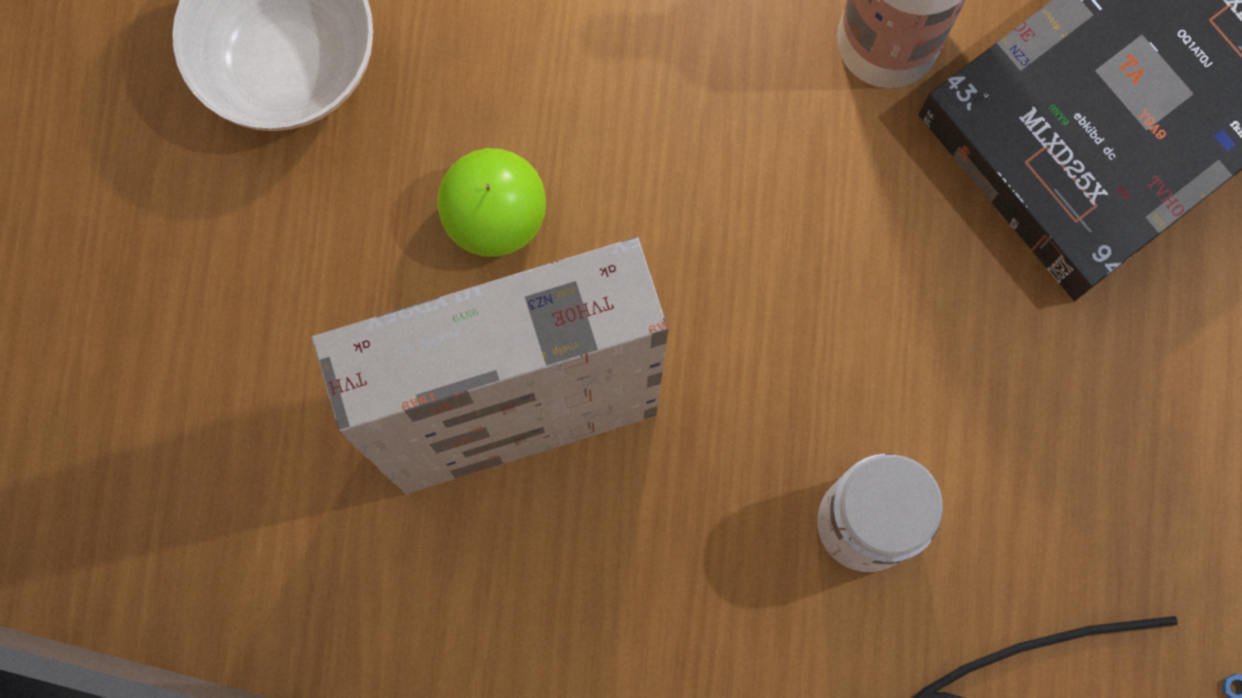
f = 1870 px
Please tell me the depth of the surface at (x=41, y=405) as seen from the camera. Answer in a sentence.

The camera is 1.32 m from the surface at (x=41, y=405).

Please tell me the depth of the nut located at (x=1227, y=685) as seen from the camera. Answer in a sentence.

The camera is 1.28 m from the nut located at (x=1227, y=685).

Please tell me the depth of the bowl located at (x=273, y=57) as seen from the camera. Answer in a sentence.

The camera is 1.37 m from the bowl located at (x=273, y=57).

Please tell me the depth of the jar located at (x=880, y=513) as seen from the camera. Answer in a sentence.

The camera is 1.18 m from the jar located at (x=880, y=513).

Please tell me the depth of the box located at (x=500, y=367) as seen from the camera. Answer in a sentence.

The camera is 1.00 m from the box located at (x=500, y=367).

